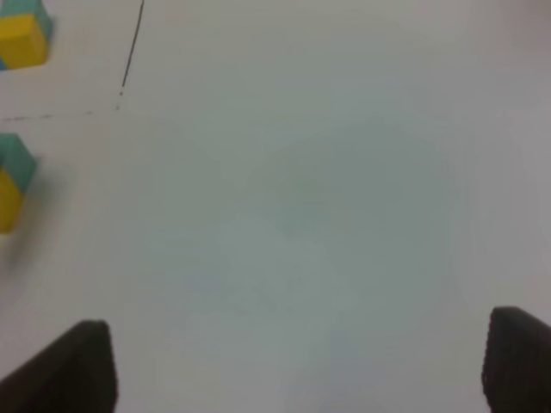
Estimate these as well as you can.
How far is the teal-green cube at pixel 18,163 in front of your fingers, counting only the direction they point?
The forward offset of the teal-green cube at pixel 18,163 from the gripper's fingertips along the gripper's pointing direction is 34.1 cm.

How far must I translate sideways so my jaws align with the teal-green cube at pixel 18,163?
I need to move sideways to line up with the teal-green cube at pixel 18,163, and the move is 22.7 cm left.

